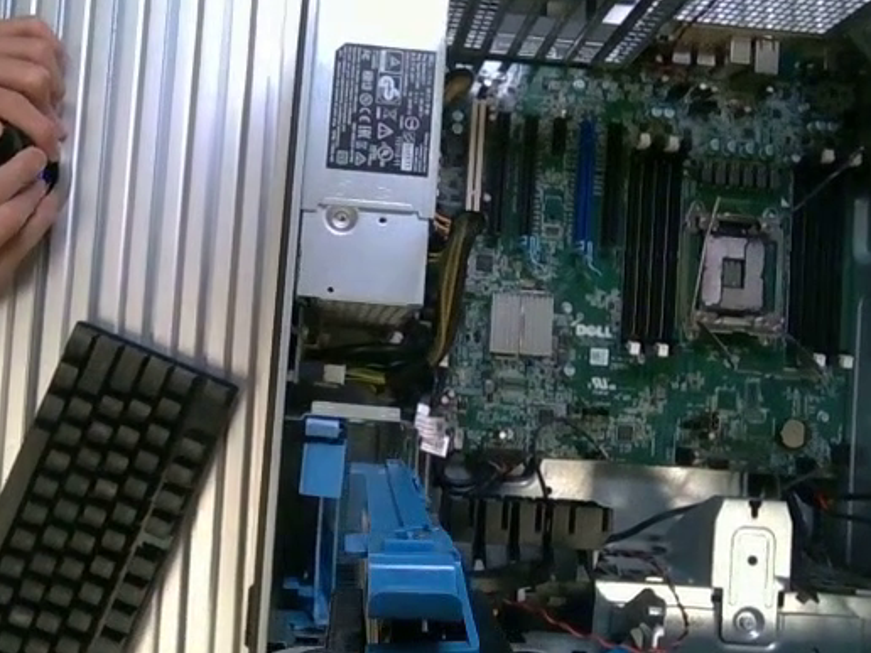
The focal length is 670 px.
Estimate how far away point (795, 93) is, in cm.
49.0
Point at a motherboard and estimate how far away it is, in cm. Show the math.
Location: (655, 311)
Endpoints: (642, 463), (651, 72)
Size in pixels = √((651 - 642)² + (463 - 72)²) = 391 px
True size ≈ 28.7 cm
Depth = focal length × true size / size in pixels = 670 × 28.7 / 391 = 49.2 cm
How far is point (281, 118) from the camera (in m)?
0.493
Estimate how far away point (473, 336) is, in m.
0.473
